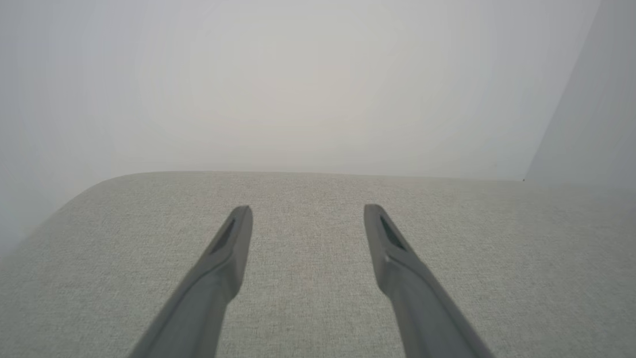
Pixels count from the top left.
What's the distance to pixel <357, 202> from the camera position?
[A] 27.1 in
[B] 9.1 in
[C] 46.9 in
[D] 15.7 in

D

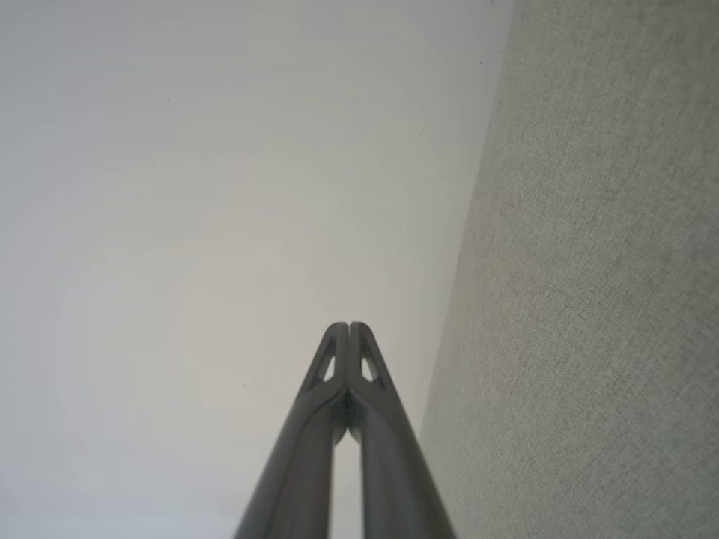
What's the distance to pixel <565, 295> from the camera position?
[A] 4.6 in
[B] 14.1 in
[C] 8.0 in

C

